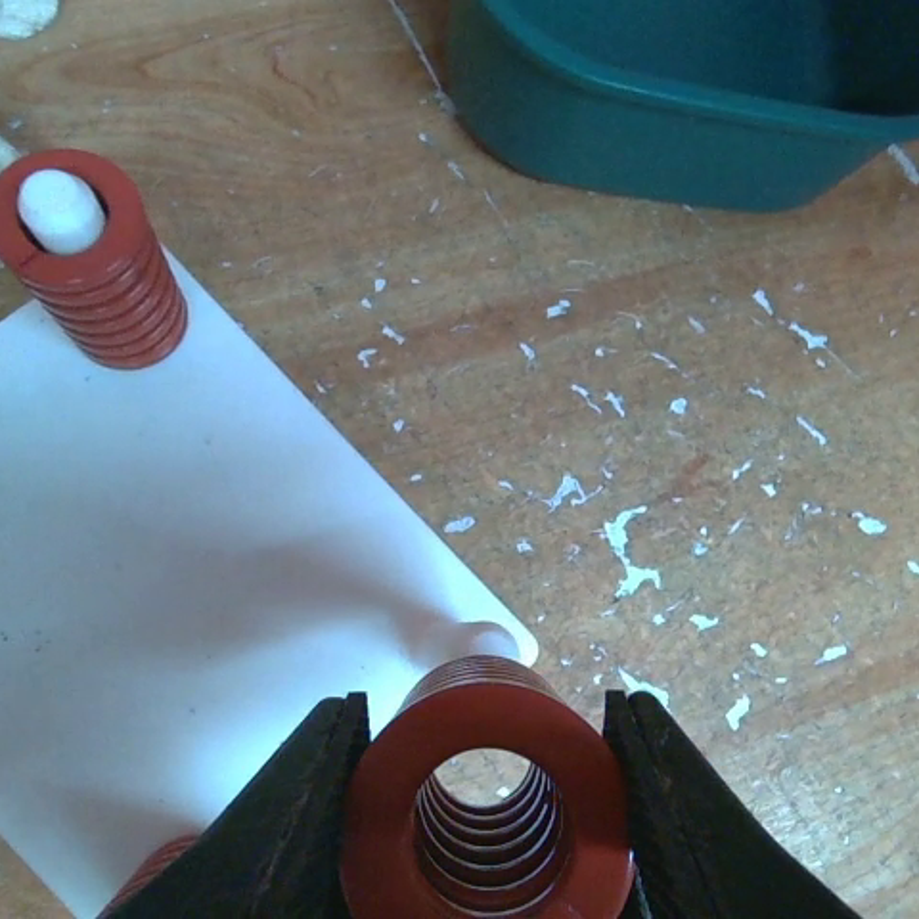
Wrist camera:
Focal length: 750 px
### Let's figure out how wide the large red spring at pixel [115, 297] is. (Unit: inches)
1.1 in

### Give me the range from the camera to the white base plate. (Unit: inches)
7.3 in

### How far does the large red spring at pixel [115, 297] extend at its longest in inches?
2.2 in

